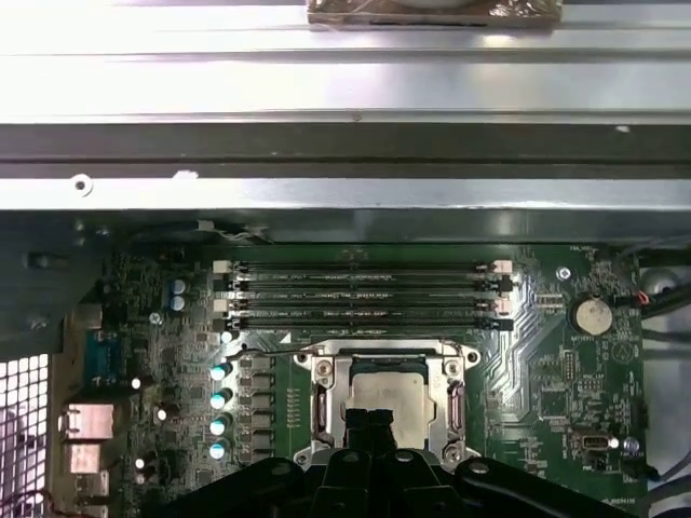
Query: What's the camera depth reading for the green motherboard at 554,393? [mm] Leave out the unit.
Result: 236
